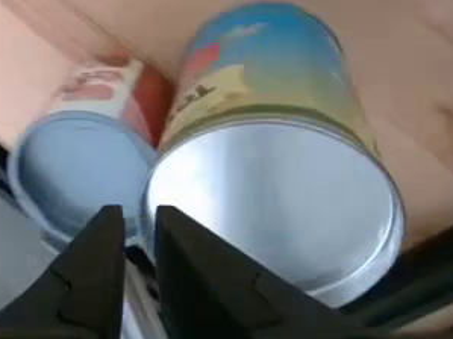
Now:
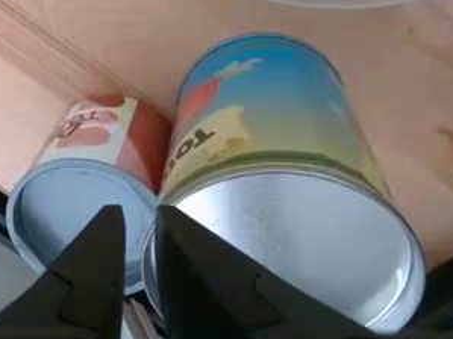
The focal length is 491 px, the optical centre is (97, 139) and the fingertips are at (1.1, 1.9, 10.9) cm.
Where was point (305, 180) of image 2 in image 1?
[297, 133]
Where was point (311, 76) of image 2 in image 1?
[313, 42]
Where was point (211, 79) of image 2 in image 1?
[215, 41]
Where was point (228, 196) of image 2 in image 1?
[222, 147]
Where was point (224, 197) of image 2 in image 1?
[219, 147]
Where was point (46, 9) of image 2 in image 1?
out of view
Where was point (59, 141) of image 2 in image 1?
[64, 95]
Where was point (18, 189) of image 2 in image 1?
[22, 141]
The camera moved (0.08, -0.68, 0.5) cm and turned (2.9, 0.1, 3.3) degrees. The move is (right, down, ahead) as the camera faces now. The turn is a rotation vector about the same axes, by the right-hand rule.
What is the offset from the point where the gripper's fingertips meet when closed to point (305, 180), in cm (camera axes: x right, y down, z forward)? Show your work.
Match in image 1: (297, 133)
Lens distortion: small
Corrected for the turn = (297, 133) rotated by (-2.9, -0.1, -3.3) degrees = (296, 146)
Disparity in y = 146 − 180 = -34 px
Pixels from centre = 146 − 139 = 7 px
Depth = (focal length × move down − pixels from centre × move ahead) / disparity = (491 × (-0.68) − 7 × 0.5) / (-34) = (-333.88 − 3.5) / (-34) = -337.38 / (-34) = 9.9 cm
Right of the camera = (x − centre x) × depth / focal length = (305 − 97) × 9.9 / 491 = 4.2 cm
Down from the camera = (y − centre y) × depth / focal length = (180 − 139) × 9.9 / 491 = 0.8 cm
From the fingertips = (right, down, depth) − fingertips = (4.2, 0.8, 9.9) − (1.1, 1.9, 10.9) = (3.1, -1.1, -1.0) cm
Between the fingers? maybe
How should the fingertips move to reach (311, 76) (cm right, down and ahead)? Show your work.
Match in image 1: (313, 42)
Lens distortion: small
Corrected for the turn = (313, 42) rotated by (-2.9, -0.1, -3.3) degrees = (305, 56)
Disparity in y = 56 − 76 = -20 px
Pixels from centre = 56 − 139 = -83 px
Depth = (focal length × move down − pixels from centre × move ahead) / disparity = (491 × (-0.68) − (-83) × 0.5) / (-20) = (-333.88 − (-41.5)) / (-20) = -292.38 / (-20) = 14.6 cm
Right of the camera = (x − centre x) × depth / focal length = (311 − 97) × 14.6 / 491 = 6.4 cm
Down from the camera = (y − centre y) × depth / focal length = (76 − 139) × 14.6 / 491 = -1.9 cm
From the fingertips = (right, down, depth) − fingertips = (6.4, -1.9, 14.6) − (1.1, 1.9, 10.9) = (5.3, -3.8, 3.7) cm
Between the fingers? no
